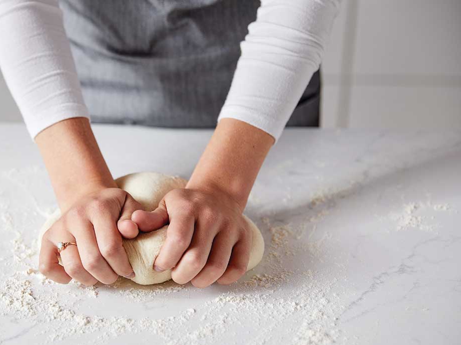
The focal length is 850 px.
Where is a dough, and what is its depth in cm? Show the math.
Location: (155, 238)
Opposite edges: (58, 209), (261, 252)
Size in pixels = √((261 − 58)² + (252 − 209)²) = 208 px
Real size ≈ 19.0 cm
Depth = focal length × real size / size in pixels = 850 × 19.0 / 208 = 77.6 cm
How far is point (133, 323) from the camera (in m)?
0.707
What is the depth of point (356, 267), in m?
0.778
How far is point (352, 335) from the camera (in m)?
0.690
